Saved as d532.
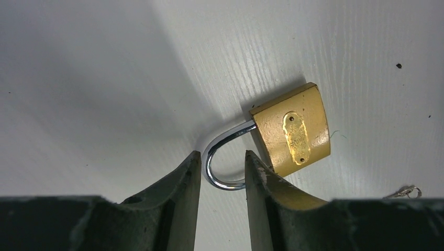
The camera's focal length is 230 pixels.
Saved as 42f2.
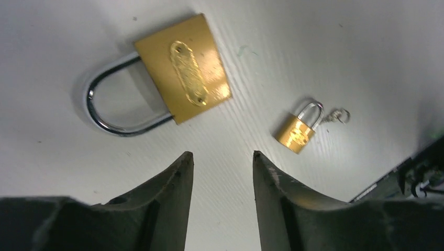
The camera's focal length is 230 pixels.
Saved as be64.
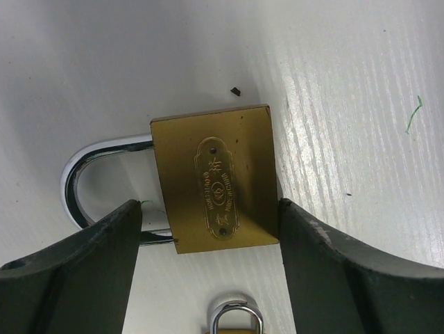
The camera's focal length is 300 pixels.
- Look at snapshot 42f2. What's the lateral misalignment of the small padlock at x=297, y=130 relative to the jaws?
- The lateral move that lines the hand up with the small padlock at x=297, y=130 is 7.7 centimeters right.
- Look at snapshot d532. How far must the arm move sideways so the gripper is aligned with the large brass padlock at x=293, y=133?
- Measured left/right from the fingertips, the large brass padlock at x=293, y=133 sits 5.1 centimeters right.
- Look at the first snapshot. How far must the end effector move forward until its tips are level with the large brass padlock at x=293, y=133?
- The approach-axis offset between the TCP and the large brass padlock at x=293, y=133 is 1.9 centimeters.
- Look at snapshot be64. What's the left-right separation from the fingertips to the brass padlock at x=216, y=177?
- Centering the tool tip on the brass padlock at x=216, y=177 calls for a sideways translation of 0.3 centimeters right.
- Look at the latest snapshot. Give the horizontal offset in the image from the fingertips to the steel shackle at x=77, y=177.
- For the fingers to line up with the steel shackle at x=77, y=177, the hand should shift 6.5 centimeters left.
